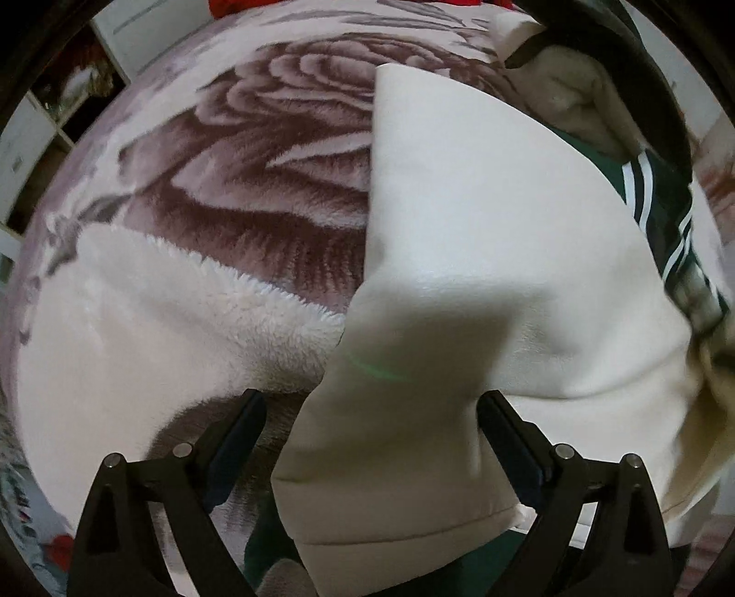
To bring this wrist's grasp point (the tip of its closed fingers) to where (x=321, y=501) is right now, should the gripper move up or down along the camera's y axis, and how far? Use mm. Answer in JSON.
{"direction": "down", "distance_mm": 40}

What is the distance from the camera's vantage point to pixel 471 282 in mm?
120

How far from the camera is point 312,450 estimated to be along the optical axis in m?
0.106

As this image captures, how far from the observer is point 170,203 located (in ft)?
0.527

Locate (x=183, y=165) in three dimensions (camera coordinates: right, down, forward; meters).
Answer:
(-0.166, -0.130, 0.178)

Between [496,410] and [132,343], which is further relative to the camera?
[132,343]

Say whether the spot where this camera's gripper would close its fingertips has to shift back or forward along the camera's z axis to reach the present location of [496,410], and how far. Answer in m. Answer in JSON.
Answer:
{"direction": "back", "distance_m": 0.033}

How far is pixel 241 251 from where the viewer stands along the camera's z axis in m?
0.144

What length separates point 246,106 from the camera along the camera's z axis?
199 millimetres

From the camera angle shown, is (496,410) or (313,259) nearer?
(496,410)

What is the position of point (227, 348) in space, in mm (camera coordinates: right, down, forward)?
(-80, 18, 137)

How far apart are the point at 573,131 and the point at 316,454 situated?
1.235ft

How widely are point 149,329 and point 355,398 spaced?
0.463 feet

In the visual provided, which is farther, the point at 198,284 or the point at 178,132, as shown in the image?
the point at 178,132

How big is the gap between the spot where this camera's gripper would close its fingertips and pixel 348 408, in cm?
2.2

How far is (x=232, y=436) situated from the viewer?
0.079m

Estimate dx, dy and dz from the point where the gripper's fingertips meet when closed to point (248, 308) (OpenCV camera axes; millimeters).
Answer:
(-64, -38, 3)

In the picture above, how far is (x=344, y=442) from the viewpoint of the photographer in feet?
0.352

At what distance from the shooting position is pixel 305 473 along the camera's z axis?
0.102m

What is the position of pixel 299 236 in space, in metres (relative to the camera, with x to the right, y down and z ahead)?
(-0.041, -0.043, 0.148)

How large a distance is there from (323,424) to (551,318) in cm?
12.0

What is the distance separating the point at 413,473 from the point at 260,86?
1.173 feet

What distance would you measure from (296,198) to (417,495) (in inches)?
6.62

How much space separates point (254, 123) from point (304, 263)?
0.162 m

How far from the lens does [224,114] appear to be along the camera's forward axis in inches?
7.79

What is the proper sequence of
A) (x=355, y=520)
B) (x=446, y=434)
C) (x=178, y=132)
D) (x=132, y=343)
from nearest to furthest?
(x=355, y=520) → (x=446, y=434) → (x=132, y=343) → (x=178, y=132)

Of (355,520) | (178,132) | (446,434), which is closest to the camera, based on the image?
(355,520)
